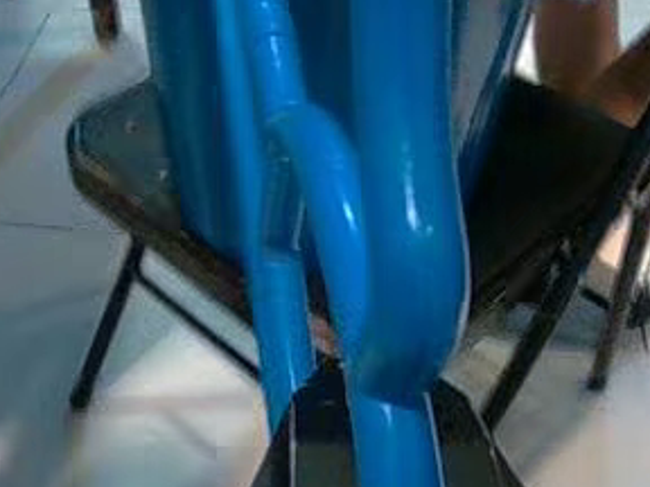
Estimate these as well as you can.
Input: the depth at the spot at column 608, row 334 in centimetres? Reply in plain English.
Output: The estimated depth of the spot at column 608, row 334 from the camera is 105.1 cm.
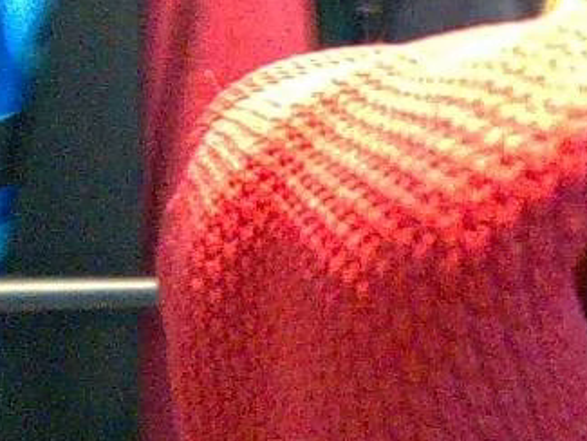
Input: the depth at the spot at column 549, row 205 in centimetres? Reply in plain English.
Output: The estimated depth of the spot at column 549, row 205 from the camera is 5.4 cm.
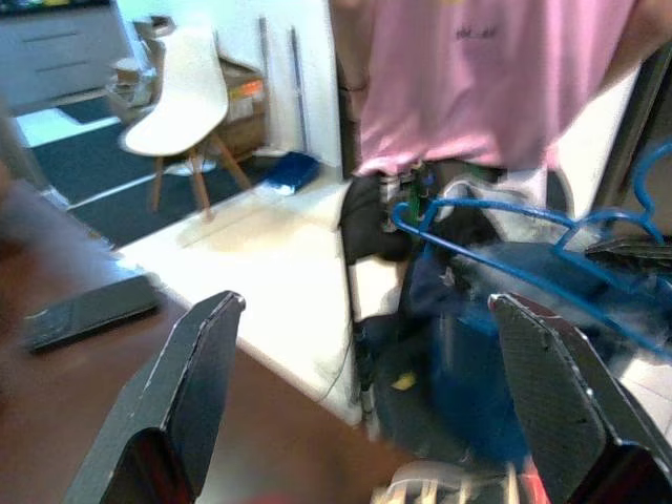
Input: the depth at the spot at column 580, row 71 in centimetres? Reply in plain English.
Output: The estimated depth of the spot at column 580, row 71 from the camera is 60.0 cm.
